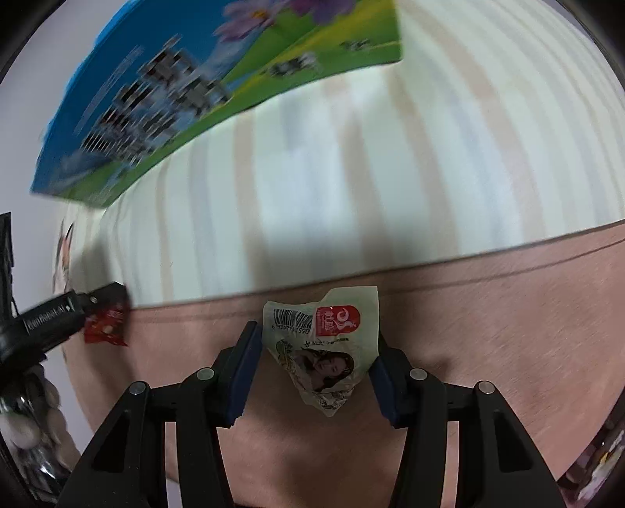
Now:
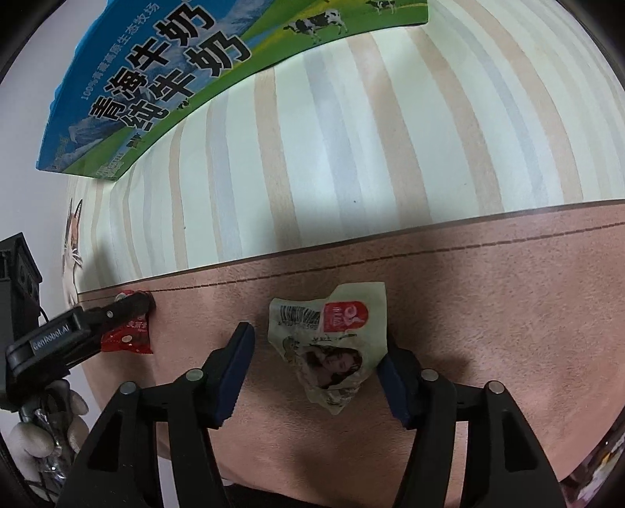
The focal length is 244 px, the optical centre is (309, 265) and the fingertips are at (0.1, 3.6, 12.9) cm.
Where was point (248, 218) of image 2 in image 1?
[227, 257]
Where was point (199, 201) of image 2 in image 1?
[184, 240]
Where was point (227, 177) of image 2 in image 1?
[209, 219]
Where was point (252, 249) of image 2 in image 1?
[231, 288]
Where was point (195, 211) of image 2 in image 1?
[180, 248]
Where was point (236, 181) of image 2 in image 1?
[217, 224]
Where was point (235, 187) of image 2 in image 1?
[216, 229]
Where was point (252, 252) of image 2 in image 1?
[231, 291]
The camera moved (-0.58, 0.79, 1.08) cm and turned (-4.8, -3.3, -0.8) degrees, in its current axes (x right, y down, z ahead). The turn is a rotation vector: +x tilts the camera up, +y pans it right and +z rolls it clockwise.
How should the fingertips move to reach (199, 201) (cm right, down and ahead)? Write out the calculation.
Match in image 1: (184, 240)
Lens distortion: too large to triangulate
Estimated depth ≈ 12.0 cm
Right of the camera ≈ -6.0 cm
Down from the camera ≈ -3.5 cm
Offset = (right, down, depth) - fingertips = (-6.0, -3.5, 12.0) - (0.1, 3.6, 12.9) = (-6.1, -7.1, -0.9) cm
Between the fingers? no
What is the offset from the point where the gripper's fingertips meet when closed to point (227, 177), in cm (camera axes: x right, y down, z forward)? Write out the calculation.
Match in image 1: (209, 219)
Lens distortion: too large to triangulate
Estimated depth ≈ 11.3 cm
Right of the camera ≈ -4.2 cm
Down from the camera ≈ -4.4 cm
Offset = (right, down, depth) - fingertips = (-4.2, -4.4, 11.3) - (0.1, 3.6, 12.9) = (-4.3, -8.0, -1.6) cm
Between the fingers? no
